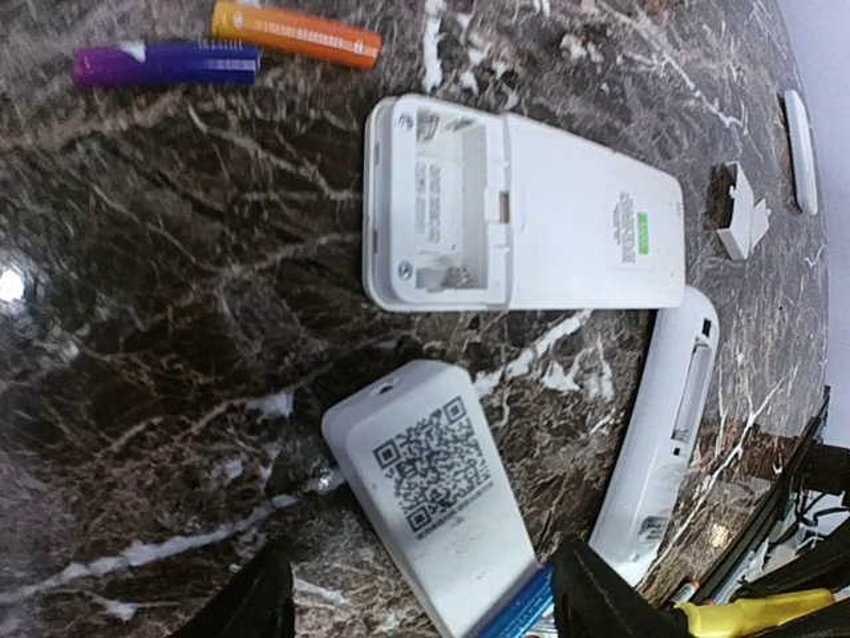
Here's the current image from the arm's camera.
Operator: Which would a vertical shutter slit moving right-to-left across the frame expose first, the orange battery at pixel x=294, y=32 or the purple battery at pixel x=130, y=63?
Robot: the orange battery
Operator: If you push the purple battery at pixel x=130, y=63 sideways from its left side, as seen from the camera, does it move away from the gripper or toward the gripper?
Robot: toward the gripper
Operator: Would shoving the orange battery at pixel x=294, y=32 leftward bring it closer to the middle of the picture?
Robot: no
